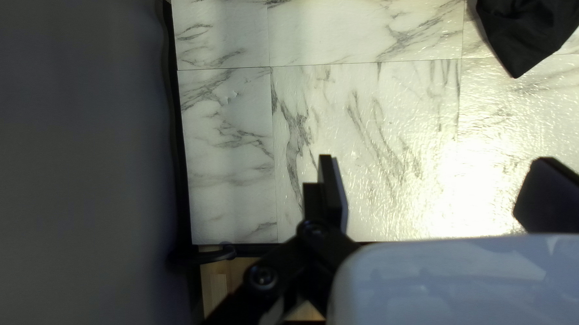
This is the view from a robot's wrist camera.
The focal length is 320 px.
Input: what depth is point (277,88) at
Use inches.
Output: 22 in
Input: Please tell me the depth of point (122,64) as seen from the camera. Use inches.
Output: 17 in
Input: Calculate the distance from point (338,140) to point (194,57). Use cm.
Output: 27 cm
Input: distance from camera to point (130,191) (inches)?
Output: 18 in
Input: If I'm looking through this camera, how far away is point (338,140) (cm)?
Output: 56 cm
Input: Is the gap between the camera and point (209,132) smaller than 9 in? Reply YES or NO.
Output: NO
